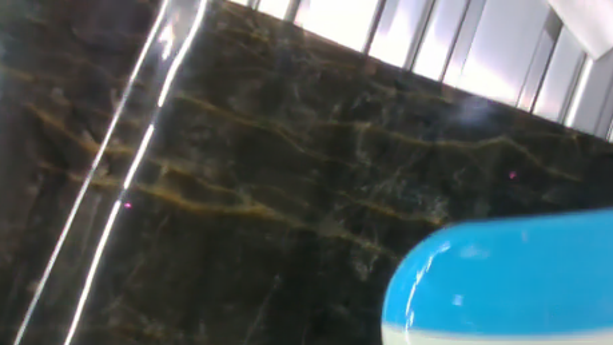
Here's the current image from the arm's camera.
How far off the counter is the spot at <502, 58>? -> ~0.0 cm.
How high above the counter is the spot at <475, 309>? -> ~2.4 cm.
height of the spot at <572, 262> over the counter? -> ~2.3 cm.
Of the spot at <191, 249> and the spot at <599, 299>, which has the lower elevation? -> The spot at <191, 249>.
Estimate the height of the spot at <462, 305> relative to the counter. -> ~2.3 cm.
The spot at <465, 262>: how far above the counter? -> ~1.9 cm.
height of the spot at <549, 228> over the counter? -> ~1.8 cm.
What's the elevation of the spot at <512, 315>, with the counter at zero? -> ~2.7 cm.
